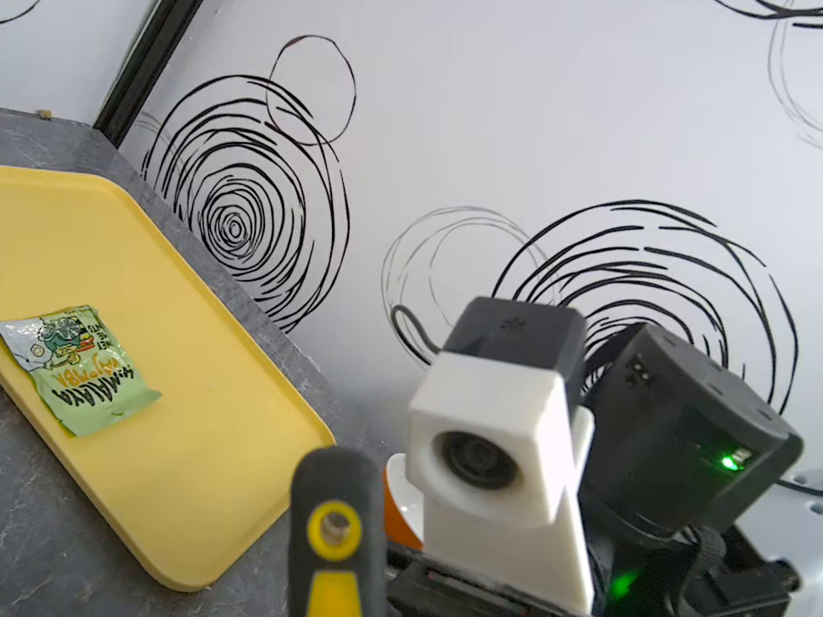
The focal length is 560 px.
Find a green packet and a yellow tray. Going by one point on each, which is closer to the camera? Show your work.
Green packet: at (91, 387), depth ≈ 40.6 cm
Yellow tray: at (18, 244), depth ≈ 46.0 cm
Depths: 40.6 < 46.0
Answer: green packet
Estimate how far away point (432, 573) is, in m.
0.17
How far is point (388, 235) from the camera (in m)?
0.69
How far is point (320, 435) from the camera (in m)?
0.57
